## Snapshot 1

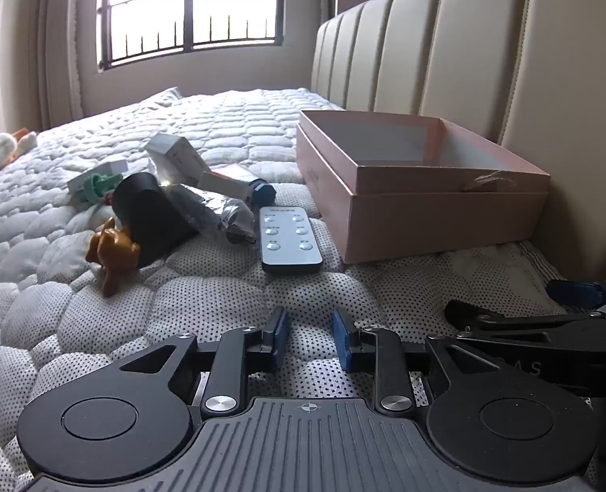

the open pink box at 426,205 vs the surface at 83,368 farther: The open pink box at 426,205.
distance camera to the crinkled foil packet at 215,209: 19.6 cm.
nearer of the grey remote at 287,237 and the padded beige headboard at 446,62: The grey remote.
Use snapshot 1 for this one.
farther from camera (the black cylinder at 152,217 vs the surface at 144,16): The surface at 144,16.
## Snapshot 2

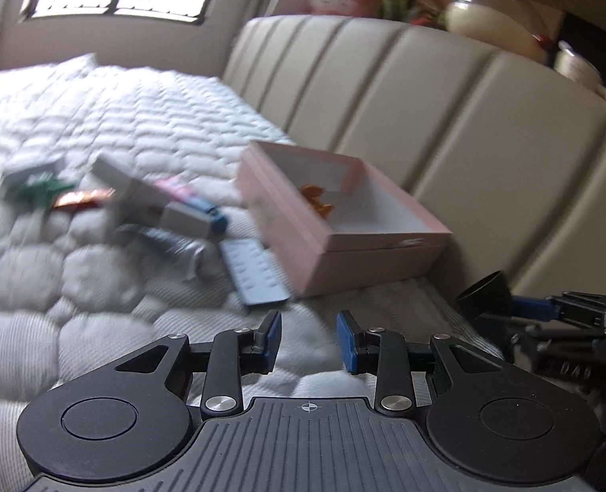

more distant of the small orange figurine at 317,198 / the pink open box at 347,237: The small orange figurine.
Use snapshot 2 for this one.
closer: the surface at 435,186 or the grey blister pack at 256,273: The grey blister pack at 256,273.
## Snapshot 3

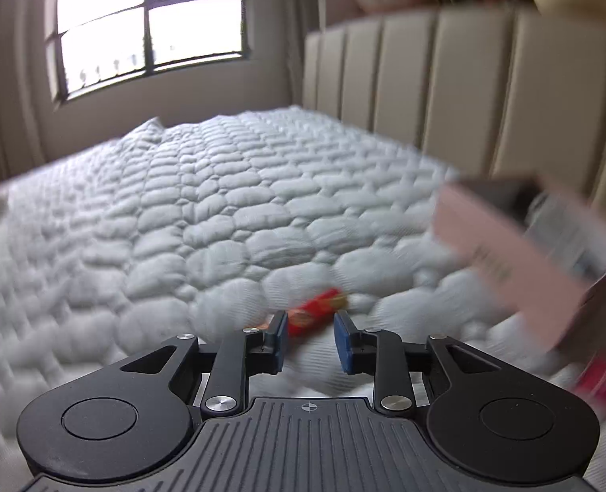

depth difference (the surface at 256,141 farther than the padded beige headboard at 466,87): 28.4 cm.
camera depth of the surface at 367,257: 29.5 cm.
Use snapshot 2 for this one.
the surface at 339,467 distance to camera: 4.3 cm.
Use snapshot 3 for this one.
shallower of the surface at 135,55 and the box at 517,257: The box at 517,257.
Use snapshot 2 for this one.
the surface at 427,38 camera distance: 36.5 cm.
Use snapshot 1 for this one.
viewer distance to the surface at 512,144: 24.9 cm.
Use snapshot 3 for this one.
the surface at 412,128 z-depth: 59.0 cm.
